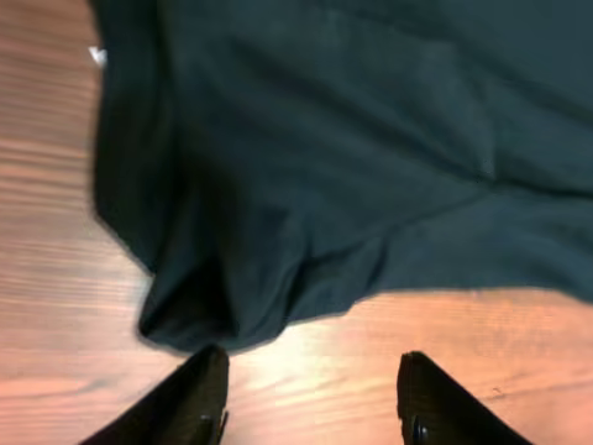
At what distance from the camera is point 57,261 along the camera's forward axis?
0.230 m

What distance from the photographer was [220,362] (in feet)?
0.301

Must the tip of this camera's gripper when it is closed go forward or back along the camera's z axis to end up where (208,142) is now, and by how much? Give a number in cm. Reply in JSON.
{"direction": "forward", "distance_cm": 11.6}

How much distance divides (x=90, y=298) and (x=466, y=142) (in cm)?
24.4

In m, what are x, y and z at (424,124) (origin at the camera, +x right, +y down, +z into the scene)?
(0.074, -0.057, 0.228)

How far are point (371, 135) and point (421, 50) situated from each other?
0.051m

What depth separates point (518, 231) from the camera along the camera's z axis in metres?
0.280

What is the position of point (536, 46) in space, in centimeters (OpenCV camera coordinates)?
(13.5, -9.9, 21.7)

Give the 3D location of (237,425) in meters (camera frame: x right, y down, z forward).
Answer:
(-0.047, 0.165, 0.327)

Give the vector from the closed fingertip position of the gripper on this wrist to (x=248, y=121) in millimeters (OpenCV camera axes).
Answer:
(-28, -86, 115)

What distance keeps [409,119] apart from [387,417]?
0.273 m

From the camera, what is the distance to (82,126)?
198 mm

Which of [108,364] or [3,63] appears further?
[108,364]

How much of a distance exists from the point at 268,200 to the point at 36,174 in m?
0.118

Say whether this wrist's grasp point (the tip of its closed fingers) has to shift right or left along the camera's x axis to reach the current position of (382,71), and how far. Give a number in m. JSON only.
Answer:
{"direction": "right", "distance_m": 0.041}

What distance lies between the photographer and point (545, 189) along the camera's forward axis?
0.874 ft

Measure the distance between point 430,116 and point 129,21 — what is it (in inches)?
6.30

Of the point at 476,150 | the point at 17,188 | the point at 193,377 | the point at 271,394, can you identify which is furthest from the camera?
the point at 271,394

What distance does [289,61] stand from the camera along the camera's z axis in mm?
199

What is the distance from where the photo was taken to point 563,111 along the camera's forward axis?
0.787 feet

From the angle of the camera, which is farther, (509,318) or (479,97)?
(509,318)

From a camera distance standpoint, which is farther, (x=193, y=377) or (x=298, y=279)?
(x=298, y=279)

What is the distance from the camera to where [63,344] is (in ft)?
0.844

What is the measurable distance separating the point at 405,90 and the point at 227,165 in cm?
10.5

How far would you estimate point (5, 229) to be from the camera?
0.709ft

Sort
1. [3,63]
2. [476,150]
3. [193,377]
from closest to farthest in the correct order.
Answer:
[193,377] < [3,63] < [476,150]

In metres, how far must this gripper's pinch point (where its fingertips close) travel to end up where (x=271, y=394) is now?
0.244
